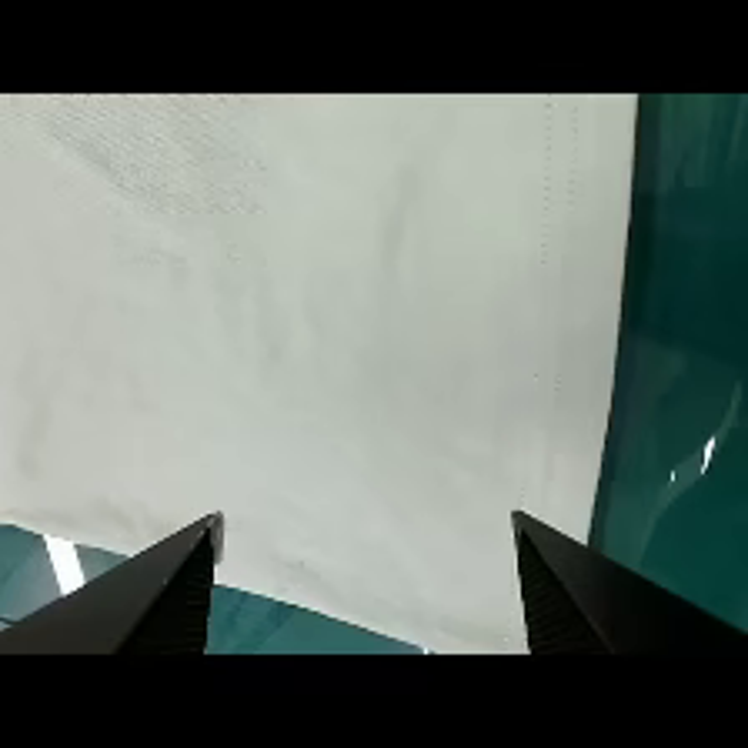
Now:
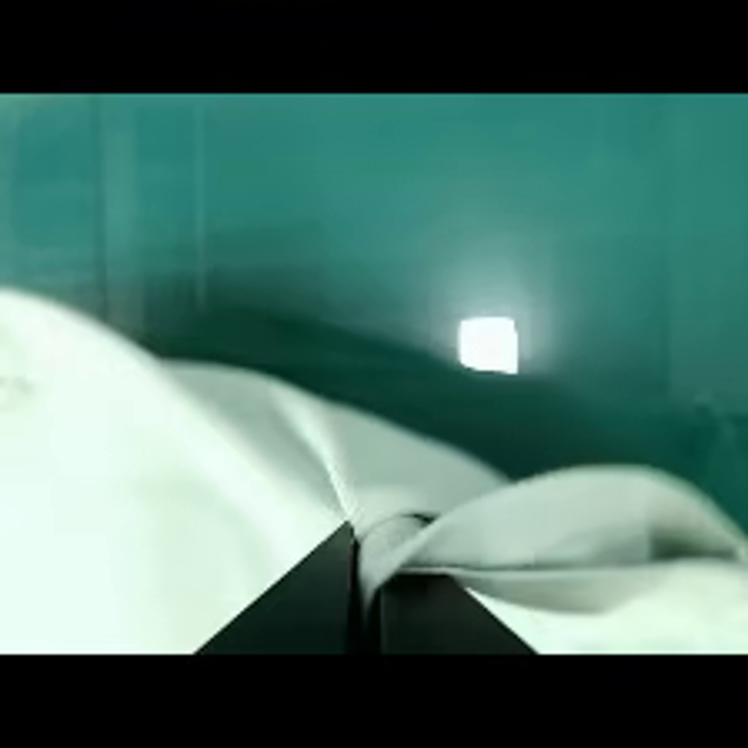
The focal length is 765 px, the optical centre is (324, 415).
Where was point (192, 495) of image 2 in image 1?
out of view
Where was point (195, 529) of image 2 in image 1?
out of view
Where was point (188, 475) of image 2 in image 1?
out of view
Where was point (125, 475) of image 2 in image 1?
out of view
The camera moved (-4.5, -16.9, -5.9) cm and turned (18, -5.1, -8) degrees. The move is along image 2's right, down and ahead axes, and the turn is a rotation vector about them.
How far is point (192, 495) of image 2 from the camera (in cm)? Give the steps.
Match in image 1: out of view, so can't triangulate
Estimated depth ≈ 23.8 cm
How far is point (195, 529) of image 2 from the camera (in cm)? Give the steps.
Match in image 1: out of view, so can't triangulate
Estimated depth ≈ 24.0 cm
